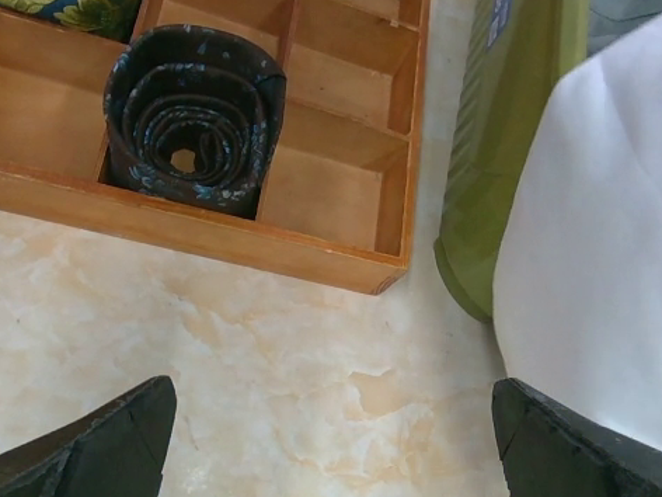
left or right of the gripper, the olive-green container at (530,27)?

Right, judging by the image.

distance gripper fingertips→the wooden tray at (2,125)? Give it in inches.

I estimate 11.0 inches.

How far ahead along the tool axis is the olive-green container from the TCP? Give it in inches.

The olive-green container: 8.5 inches.

